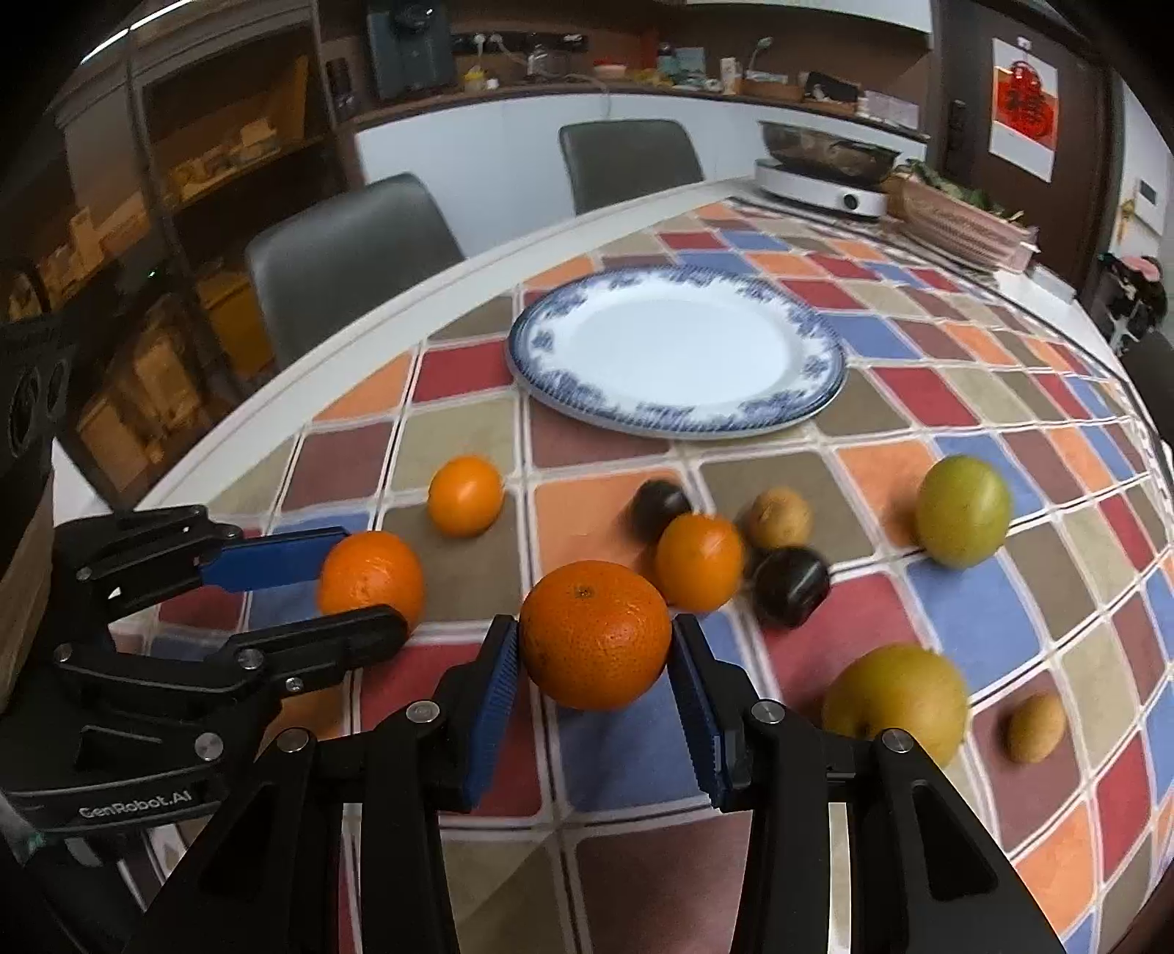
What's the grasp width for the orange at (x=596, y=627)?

3.6 centimeters

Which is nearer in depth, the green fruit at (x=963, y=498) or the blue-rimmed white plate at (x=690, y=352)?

the green fruit

